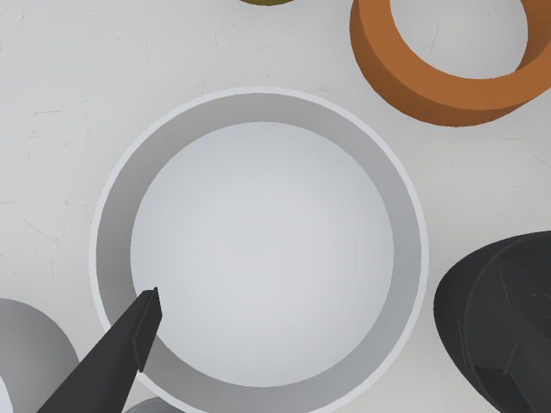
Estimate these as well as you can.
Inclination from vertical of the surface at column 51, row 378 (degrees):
0 deg
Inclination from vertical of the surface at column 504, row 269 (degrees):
90 deg
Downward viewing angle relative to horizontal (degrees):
84 deg
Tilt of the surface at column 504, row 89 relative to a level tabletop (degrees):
0 deg
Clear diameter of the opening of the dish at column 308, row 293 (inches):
5.1 in
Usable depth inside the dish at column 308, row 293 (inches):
1.2 in
